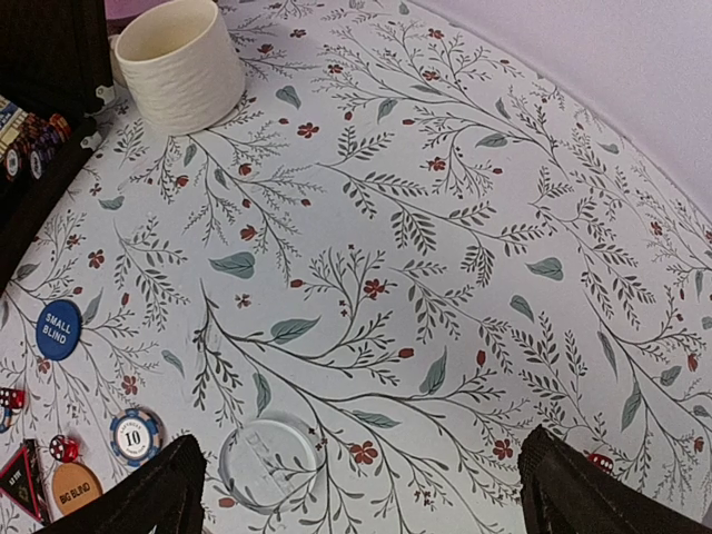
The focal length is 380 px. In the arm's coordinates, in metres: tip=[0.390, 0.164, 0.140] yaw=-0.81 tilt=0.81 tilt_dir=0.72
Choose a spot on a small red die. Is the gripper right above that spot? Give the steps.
Small red die: at (62, 447)
Spot straight below the gripper: (352, 429)
Offset right in the image ≈ -0.202 m
Offset up in the image ≈ -0.031 m
Image right, in the arm's axes = (cos(yaw), sin(yaw)) = (cos(-0.81), sin(-0.81)) = (0.689, -0.724)
Image up, in the arm's axes = (-sin(yaw), cos(yaw)) = (0.724, 0.689)
Move = offset right × image right + offset up × image up = -0.202 × (0.689, -0.724) + (-0.031) × (0.724, 0.689) = (-0.162, 0.125) m
Goal = tip + move = (0.390, 0.164) + (-0.162, 0.125) = (0.228, 0.289) m
Distance to move = √((-0.162)² + 0.125²) = 0.205 m
Lined up (within 0.02 m)? 0.205 ≥ 0.02, so no
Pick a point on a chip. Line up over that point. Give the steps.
Chip: at (137, 436)
Spot straight below the gripper: (352, 429)
Offset right in the image ≈ -0.142 m
Offset up in the image ≈ -0.014 m
Image right, in the arm's axes = (cos(yaw), sin(yaw)) = (cos(-0.81), sin(-0.81)) = (0.689, -0.724)
Image up, in the arm's axes = (-sin(yaw), cos(yaw)) = (0.724, 0.689)
Move = offset right × image right + offset up × image up = -0.142 × (0.689, -0.724) + (-0.014) × (0.724, 0.689) = (-0.108, 0.093) m
Goal = tip + move = (0.390, 0.164) + (-0.108, 0.093) = (0.282, 0.257) m
Distance to move = √((-0.108)² + 0.093²) = 0.143 m
Lined up to begin with (within 0.02 m)? 0.143 ≥ 0.02, so no
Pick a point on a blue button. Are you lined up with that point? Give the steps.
Blue button: at (58, 330)
Spot straight below the gripper: (352, 429)
Offset right in the image ≈ -0.225 m
Offset up in the image ≈ 0.054 m
Image right, in the arm's axes = (cos(yaw), sin(yaw)) = (cos(-0.81), sin(-0.81)) = (0.689, -0.724)
Image up, in the arm's axes = (-sin(yaw), cos(yaw)) = (0.724, 0.689)
Move = offset right × image right + offset up × image up = -0.225 × (0.689, -0.724) + 0.054 × (0.724, 0.689) = (-0.116, 0.200) m
Goal = tip + move = (0.390, 0.164) + (-0.116, 0.200) = (0.274, 0.364) m
Distance to move = √((-0.116)² + 0.200²) = 0.231 m
Lined up (within 0.02 m)? 0.231 ≥ 0.02, so no
